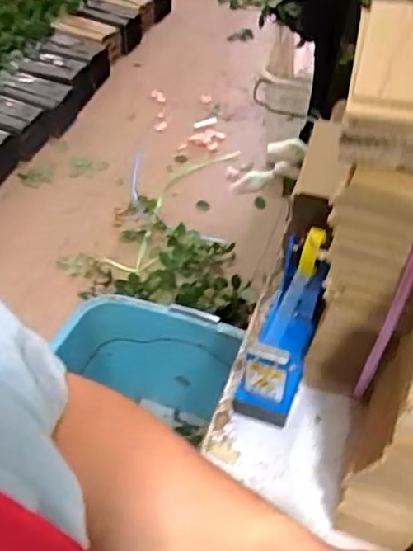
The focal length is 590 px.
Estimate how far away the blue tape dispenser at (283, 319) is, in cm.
63.7
